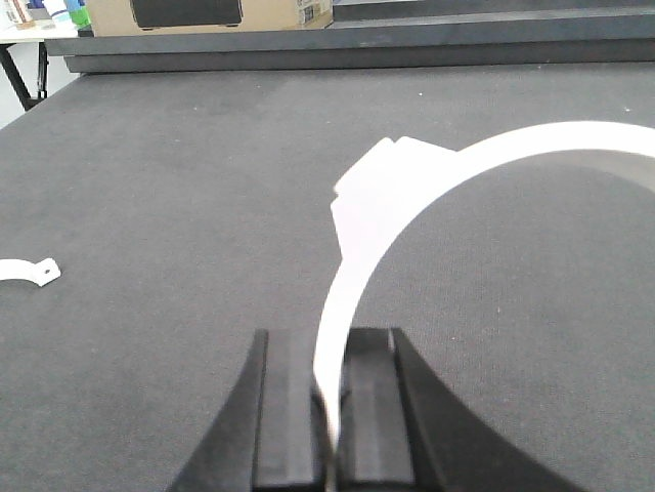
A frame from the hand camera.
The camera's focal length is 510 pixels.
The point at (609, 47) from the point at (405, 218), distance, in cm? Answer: The distance is about 88.3 centimeters.
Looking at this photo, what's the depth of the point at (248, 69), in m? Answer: 1.009 meters or so.
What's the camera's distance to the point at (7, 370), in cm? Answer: About 48.9 centimeters from the camera.
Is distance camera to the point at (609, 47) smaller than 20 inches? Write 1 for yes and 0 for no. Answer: 0
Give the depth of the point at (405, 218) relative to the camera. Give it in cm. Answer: Somewhere near 10.3 centimeters.
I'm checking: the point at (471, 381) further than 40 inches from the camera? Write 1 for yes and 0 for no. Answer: 0
